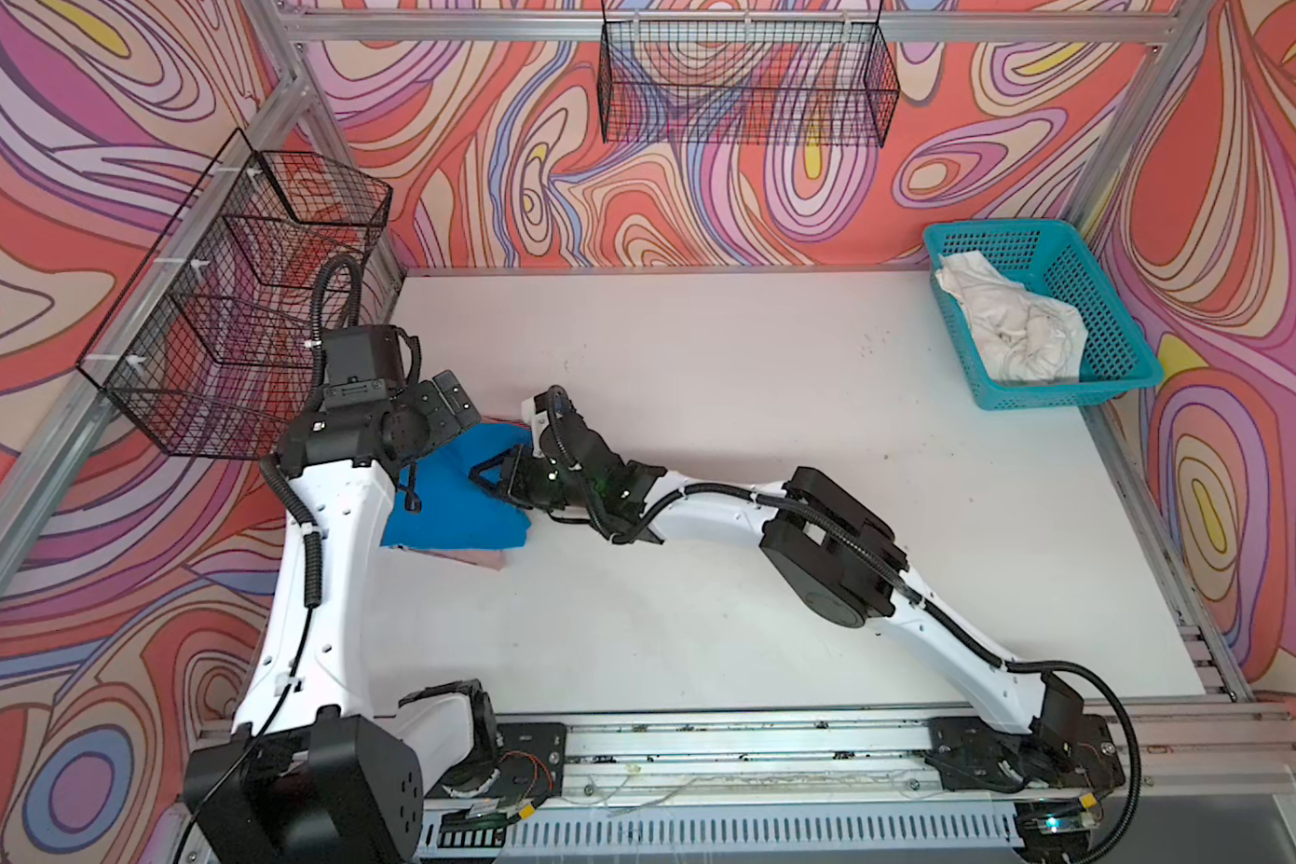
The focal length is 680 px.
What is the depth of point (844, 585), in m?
0.60
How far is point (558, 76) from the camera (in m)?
1.01
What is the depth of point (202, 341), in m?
0.73
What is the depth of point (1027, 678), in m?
0.66
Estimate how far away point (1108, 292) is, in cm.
108.4
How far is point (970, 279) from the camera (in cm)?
119.6
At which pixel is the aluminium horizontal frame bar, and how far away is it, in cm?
(296, 26), 90.4 cm
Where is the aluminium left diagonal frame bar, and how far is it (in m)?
(49, 464), 0.562 m
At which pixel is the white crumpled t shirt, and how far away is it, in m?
(1023, 334), 1.093 m
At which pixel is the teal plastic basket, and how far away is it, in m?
(1051, 258), 1.195 m
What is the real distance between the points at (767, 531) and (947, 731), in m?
0.37
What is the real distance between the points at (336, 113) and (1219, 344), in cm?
126.6
